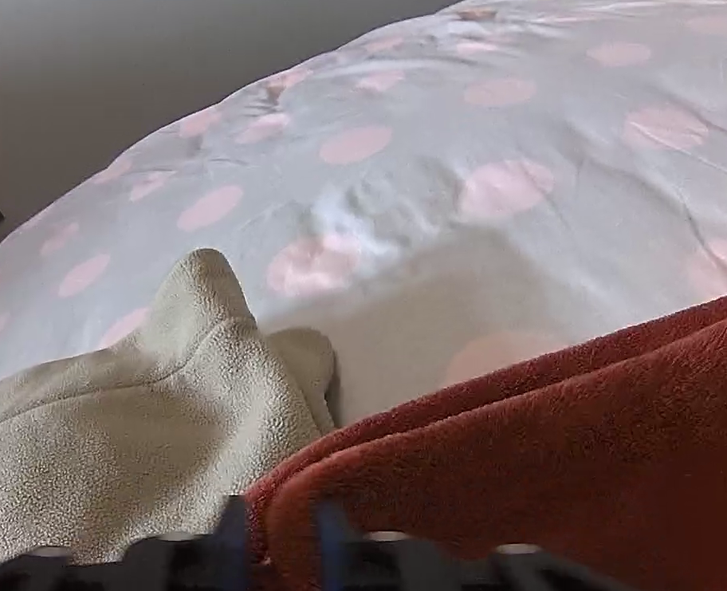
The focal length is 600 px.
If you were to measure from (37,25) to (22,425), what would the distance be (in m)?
1.476

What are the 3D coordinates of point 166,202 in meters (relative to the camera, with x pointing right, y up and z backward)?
(-0.213, 0.105, -0.629)

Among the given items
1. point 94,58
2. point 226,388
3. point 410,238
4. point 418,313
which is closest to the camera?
point 226,388

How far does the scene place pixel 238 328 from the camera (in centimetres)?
28.9

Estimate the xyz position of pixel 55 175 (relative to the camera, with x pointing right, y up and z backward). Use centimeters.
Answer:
(-87.1, 37.2, -154.5)

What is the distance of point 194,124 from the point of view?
82.7 centimetres

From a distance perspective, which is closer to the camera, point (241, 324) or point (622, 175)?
point (241, 324)

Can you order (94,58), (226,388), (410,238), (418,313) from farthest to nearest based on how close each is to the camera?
(94,58) > (410,238) > (418,313) > (226,388)

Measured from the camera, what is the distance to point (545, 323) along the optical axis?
0.309m

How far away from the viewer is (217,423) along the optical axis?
0.871 feet

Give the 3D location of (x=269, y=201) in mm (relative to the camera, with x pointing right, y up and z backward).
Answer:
(-83, 85, -529)

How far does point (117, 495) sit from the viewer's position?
0.230 meters

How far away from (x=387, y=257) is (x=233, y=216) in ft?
0.634

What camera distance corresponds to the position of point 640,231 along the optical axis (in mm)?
339

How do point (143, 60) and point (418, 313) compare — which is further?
point (143, 60)

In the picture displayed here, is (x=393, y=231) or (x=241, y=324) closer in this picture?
(x=241, y=324)

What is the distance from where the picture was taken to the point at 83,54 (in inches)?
54.55

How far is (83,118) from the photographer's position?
1.479m

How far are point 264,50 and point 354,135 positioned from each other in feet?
3.532

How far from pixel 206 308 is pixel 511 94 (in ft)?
1.257

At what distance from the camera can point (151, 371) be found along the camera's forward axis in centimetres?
30.1

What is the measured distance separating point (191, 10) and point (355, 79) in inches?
36.97

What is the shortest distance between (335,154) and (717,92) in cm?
36.2
